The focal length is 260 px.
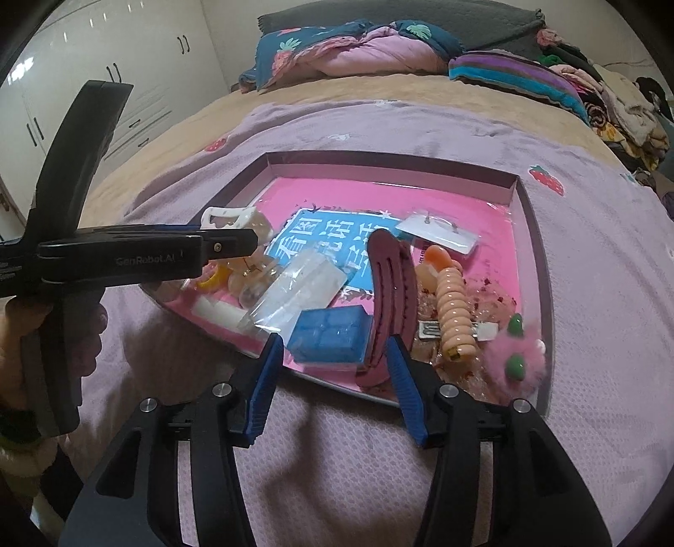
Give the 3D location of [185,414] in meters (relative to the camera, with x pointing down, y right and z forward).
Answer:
(0.046, -0.050, 0.067)

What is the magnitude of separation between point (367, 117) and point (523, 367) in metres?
0.456

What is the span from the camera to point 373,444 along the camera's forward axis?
0.119 m

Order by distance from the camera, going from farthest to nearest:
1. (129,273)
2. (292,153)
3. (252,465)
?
(292,153) > (252,465) > (129,273)

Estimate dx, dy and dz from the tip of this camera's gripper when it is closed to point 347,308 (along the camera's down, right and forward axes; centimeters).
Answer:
(-1.9, 0.6, 1.1)

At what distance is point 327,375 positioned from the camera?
13.4 cm

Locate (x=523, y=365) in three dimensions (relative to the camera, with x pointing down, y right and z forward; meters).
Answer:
(0.042, 0.090, 0.093)

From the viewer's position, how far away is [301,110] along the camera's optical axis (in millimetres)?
464

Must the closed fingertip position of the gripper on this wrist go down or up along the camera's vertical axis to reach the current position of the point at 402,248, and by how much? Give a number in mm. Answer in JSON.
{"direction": "up", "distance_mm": 55}

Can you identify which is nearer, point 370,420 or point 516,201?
point 370,420

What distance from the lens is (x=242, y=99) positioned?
1009 mm

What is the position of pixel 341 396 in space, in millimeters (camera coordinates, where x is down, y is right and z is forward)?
(70, 4, 140)

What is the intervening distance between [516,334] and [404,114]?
1.453ft

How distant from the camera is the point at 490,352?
4.34 inches

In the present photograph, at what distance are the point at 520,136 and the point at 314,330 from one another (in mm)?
484

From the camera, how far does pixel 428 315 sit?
0.141 m

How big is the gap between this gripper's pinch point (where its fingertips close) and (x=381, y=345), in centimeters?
2.5

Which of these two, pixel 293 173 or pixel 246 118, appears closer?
pixel 293 173

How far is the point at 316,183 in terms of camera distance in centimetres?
29.2

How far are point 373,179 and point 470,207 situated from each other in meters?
0.111

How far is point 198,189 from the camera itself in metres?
0.332

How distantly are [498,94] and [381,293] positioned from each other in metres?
0.926

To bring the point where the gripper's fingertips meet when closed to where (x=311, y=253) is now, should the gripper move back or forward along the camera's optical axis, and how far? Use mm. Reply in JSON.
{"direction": "forward", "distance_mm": 62}

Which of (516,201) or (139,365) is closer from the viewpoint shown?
(139,365)

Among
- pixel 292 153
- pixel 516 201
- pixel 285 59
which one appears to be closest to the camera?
pixel 516 201

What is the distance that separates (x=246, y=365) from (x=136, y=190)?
2.147 feet

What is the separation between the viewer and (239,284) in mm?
182
